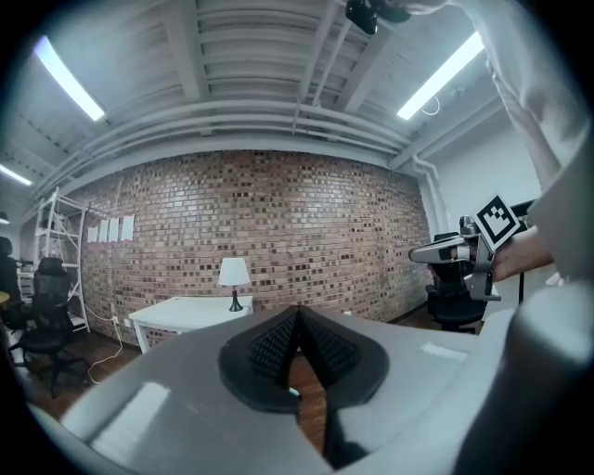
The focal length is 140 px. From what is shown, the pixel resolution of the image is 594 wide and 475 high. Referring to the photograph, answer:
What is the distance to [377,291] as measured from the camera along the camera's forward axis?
1.551 meters

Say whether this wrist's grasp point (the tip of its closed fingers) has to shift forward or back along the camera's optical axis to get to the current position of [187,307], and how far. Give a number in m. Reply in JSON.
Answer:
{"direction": "forward", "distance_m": 0.728}

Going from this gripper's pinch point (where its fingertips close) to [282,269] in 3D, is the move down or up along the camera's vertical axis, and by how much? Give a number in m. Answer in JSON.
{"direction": "down", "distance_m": 0.274}

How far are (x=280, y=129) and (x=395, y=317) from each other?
2.876 metres

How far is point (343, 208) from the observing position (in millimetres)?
1618

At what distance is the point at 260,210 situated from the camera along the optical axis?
1.392 m

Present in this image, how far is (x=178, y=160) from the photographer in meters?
1.260

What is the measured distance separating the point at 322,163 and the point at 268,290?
1628mm

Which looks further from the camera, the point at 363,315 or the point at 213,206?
the point at 363,315

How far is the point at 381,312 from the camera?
1525 mm

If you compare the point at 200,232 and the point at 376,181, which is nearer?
the point at 200,232

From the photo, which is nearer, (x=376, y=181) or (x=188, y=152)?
(x=188, y=152)

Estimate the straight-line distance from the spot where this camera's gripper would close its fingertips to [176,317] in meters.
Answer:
1.029

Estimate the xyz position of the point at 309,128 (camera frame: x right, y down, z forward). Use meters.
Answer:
(0.175, -1.395, 1.537)

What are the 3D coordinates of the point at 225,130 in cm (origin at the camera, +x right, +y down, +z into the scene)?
(-90.3, -137.3, 143.8)

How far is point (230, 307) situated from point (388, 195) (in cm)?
239.0

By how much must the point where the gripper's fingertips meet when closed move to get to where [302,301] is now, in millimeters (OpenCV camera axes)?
(54, 603, 1228)

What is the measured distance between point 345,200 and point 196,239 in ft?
5.632

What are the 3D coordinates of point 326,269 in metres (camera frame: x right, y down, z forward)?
(0.322, 0.354, 1.448)

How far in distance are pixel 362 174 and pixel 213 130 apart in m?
2.101

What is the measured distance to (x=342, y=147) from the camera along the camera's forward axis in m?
1.800

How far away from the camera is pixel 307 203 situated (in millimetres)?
1522

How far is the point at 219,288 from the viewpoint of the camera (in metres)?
1.186

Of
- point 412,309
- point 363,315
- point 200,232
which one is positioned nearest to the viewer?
point 200,232

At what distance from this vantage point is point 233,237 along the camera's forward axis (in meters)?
1.290

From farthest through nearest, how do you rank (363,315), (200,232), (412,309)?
1. (412,309)
2. (363,315)
3. (200,232)

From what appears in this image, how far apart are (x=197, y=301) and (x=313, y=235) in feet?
4.226
